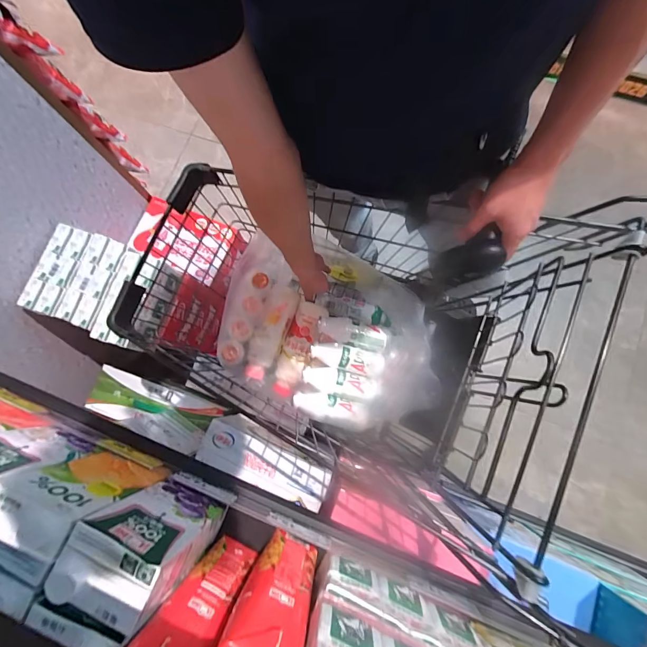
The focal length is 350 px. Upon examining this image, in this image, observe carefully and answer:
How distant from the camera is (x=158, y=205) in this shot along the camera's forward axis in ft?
3.381

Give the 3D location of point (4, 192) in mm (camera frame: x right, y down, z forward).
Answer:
(-585, -239, 641)

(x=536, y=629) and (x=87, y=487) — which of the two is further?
(x=536, y=629)

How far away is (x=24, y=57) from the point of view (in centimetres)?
61.2

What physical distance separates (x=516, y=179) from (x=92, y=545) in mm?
555

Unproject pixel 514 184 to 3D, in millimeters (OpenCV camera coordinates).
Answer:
(211, -153, 385)

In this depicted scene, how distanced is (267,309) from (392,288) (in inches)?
10.68

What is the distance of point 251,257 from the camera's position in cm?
70.1

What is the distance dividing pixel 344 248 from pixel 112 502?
1.845ft

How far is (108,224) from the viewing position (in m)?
0.902

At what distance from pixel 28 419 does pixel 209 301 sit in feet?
1.756

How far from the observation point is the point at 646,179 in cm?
146.1

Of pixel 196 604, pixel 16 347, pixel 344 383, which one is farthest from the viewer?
pixel 16 347

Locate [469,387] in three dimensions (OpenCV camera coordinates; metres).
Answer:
(0.232, 0.102, 0.555)

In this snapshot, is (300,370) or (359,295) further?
(359,295)

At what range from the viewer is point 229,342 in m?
0.681

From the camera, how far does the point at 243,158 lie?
14.08 inches

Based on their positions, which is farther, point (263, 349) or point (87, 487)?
point (263, 349)

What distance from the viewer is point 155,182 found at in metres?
1.452

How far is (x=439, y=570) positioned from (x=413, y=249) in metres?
0.503

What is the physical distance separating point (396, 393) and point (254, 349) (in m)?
0.289

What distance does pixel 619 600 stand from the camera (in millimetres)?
639

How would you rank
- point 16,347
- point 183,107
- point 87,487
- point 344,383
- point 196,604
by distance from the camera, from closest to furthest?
point 196,604 → point 87,487 → point 344,383 → point 16,347 → point 183,107
